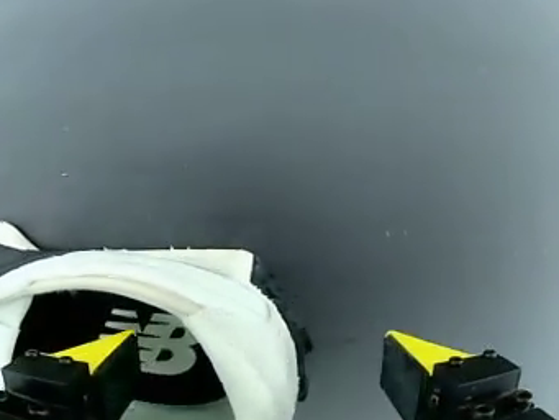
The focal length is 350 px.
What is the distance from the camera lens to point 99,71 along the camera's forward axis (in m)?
0.193

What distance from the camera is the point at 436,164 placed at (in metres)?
0.211

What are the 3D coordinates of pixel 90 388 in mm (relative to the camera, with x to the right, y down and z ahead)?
(-46, 45, 69)

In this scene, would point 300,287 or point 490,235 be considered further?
point 490,235

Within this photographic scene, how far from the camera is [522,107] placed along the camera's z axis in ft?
0.759

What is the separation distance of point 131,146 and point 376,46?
0.177m

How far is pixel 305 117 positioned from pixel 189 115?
70 millimetres

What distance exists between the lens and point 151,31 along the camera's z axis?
20.1 centimetres

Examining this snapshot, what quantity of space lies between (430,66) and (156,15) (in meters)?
0.200

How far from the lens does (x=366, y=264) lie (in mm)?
195

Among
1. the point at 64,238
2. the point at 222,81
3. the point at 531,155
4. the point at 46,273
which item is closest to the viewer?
the point at 46,273

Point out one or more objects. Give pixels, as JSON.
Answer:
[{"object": "dark insole", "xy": [161, 346]}]

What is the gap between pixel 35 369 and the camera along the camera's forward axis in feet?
0.201

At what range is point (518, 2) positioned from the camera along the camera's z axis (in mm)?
259

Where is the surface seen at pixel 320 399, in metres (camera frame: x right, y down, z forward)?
(0.025, 0.111, 0.181)

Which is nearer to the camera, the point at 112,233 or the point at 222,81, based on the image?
the point at 112,233

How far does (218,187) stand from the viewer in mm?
192

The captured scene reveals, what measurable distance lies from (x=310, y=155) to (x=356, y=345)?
11.5 centimetres
